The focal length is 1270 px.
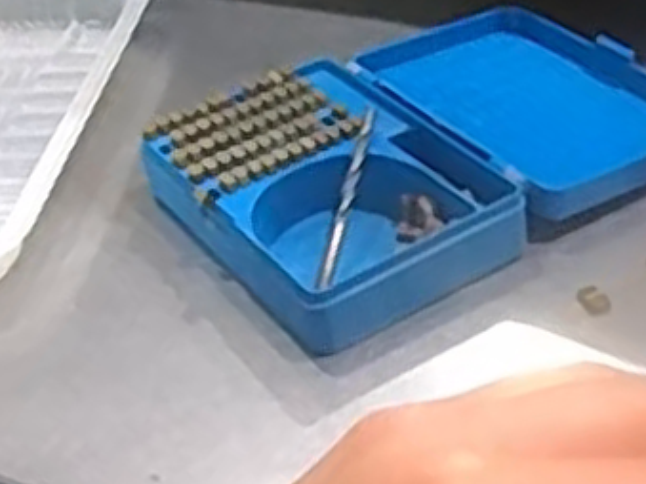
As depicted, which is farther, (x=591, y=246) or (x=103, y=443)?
(x=591, y=246)

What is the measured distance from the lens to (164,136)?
383mm

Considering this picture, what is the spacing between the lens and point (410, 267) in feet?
1.064

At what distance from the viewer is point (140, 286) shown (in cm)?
35.9

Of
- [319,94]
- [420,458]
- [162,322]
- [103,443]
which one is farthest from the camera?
[319,94]

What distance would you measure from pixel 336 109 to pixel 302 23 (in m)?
0.125

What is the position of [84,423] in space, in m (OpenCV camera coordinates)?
(-0.060, 0.046, 0.322)

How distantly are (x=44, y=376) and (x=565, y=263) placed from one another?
0.468 feet

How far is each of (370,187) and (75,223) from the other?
93 mm

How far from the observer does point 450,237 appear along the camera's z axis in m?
0.329

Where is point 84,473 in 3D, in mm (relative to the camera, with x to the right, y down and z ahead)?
(-57, 56, 309)

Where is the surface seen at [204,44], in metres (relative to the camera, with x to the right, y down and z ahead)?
(-0.045, -0.075, 0.490)

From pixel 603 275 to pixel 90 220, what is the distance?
0.156m

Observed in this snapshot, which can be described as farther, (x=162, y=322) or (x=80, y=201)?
(x=80, y=201)

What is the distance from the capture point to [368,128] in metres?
0.368

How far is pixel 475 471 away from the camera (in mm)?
213

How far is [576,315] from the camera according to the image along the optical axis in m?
0.330

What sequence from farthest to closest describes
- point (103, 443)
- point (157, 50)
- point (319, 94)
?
point (157, 50) > point (319, 94) > point (103, 443)

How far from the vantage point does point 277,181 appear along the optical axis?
0.358 meters

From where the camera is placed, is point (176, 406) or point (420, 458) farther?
point (176, 406)

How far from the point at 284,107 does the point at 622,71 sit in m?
0.112

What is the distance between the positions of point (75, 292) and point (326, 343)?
8.3cm

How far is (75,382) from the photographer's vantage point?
33.5cm
